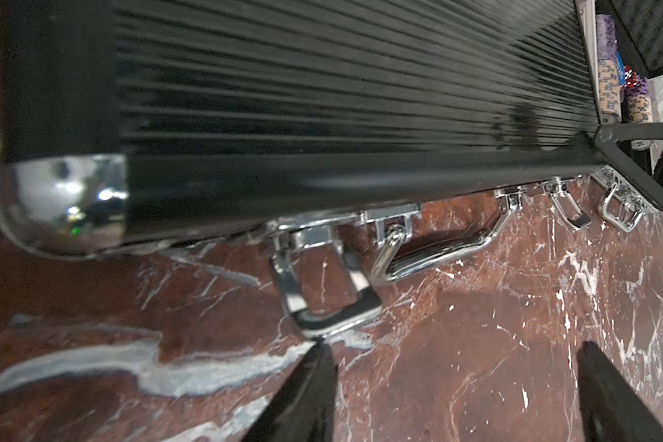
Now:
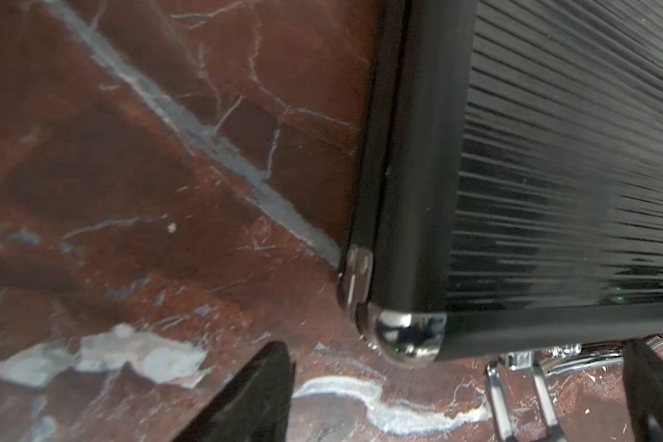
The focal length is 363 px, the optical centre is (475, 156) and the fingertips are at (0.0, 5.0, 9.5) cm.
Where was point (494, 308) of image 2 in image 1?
[215, 151]
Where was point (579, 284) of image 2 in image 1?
[351, 131]
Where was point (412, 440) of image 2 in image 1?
[225, 395]
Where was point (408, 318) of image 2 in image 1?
[53, 169]
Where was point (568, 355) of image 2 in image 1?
[399, 242]
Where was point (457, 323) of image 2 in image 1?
[150, 171]
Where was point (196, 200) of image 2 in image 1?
out of view
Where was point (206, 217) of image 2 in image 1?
out of view
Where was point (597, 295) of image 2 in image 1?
[380, 142]
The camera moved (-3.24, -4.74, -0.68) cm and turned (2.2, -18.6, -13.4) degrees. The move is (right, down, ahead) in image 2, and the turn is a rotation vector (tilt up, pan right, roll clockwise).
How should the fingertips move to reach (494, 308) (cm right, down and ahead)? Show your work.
In image 1: (215, 151)
Lens distortion: small
Without the rotation = (215, 151) rotated by (-2.2, 18.6, 13.4) degrees = (369, 126)
Parallax in y = 126 - 308 = -182 px
Pixels from centre = 126 - 156 = -30 px
Depth = (focal length × move down - pixels from centre × move ahead) / parallax = (363 × (-4.74) - (-30) × (-0.68)) / (-182) = (-1720.62 - 20.4) / (-182) = -1741.02 / (-182) = 9.6 cm
Right of the camera ≈ 0.5 cm
Down from the camera ≈ 3.7 cm
From the fingertips = (right, down, depth) - fingertips = (0.5, 3.7, 9.6) - (0.0, 5.0, 9.5) = (0.5, -1.3, 0.1) cm
Is that point where the fingertips would close? maybe
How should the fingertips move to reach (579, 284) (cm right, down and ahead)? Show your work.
In image 1: (351, 131)
Lens distortion: small
Without the rotation = (351, 131) rotated by (-2.2, 18.6, 13.4) degrees = (479, 133)
Parallax in y = 133 - 284 = -151 px
Pixels from centre = 133 - 156 = -23 px
Depth = (focal length × move down - pixels from centre × move ahead) / parallax = (363 × (-4.74) - (-23) × (-0.68)) / (-151) = (-1720.62 - 15.64) / (-151) = -1736.26 / (-151) = 11.5 cm
Right of the camera ≈ 3.3 cm
Down from the camera ≈ 3.8 cm
From the fingertips = (right, down, depth) - fingertips = (3.3, 3.8, 11.5) - (0.0, 5.0, 9.5) = (3.3, -1.2, 2.0) cm
Is that point where the fingertips would close? no
